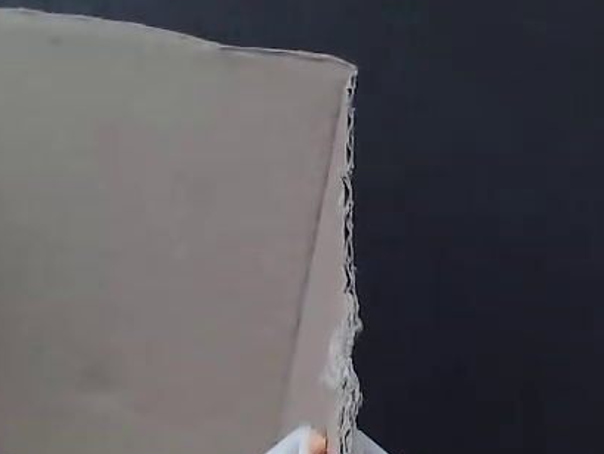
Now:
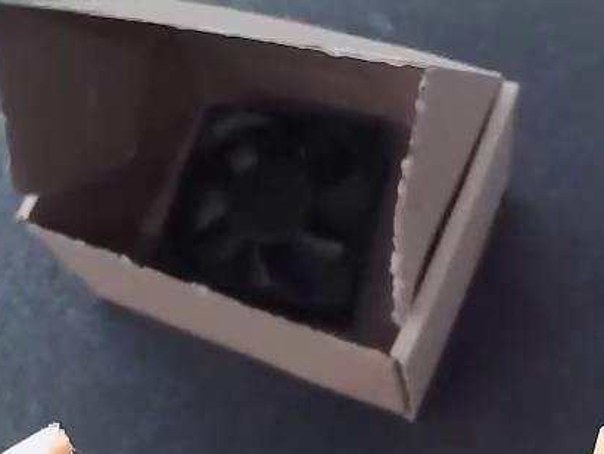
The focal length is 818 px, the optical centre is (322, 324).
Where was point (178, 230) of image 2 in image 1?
out of view
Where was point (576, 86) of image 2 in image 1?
[442, 377]
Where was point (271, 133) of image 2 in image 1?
out of view
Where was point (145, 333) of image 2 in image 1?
out of view
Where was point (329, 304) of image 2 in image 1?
out of view
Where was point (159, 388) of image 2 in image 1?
out of view
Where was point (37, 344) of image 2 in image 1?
out of view
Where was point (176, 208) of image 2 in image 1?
out of view
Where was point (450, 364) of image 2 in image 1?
out of view
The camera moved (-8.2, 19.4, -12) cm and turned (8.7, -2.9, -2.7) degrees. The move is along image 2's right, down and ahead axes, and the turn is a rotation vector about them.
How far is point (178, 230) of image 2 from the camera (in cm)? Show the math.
Match in image 1: out of view, so can't triangulate
Depth by eye ~ 38.5 cm
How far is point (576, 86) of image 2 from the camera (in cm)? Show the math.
Match in image 1: (442, 377)
Lens distortion: too large to triangulate
Depth by eye ~ 40.3 cm
